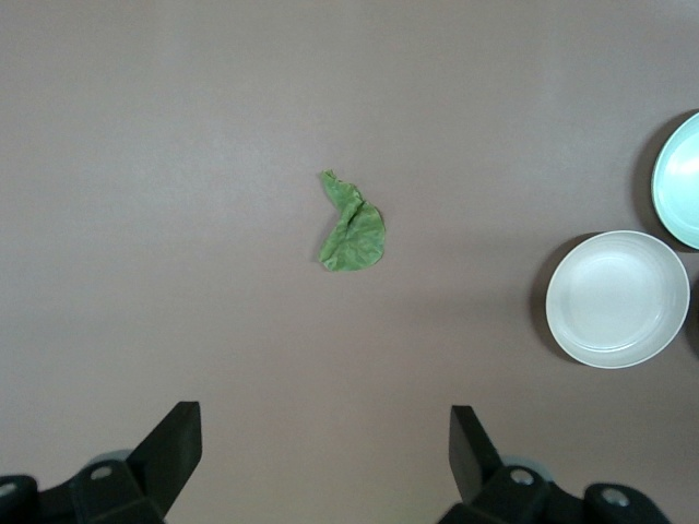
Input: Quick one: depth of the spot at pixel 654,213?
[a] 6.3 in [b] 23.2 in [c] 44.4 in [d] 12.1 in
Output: [b]
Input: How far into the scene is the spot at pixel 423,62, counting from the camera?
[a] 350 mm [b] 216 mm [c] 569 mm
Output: [c]
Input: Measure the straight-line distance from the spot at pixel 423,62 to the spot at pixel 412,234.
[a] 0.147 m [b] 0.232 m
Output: [b]
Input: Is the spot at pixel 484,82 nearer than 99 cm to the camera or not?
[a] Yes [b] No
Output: [a]
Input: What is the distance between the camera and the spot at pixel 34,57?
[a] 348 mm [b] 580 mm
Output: [b]
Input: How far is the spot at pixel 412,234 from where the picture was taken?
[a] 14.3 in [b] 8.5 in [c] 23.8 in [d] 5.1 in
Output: [c]
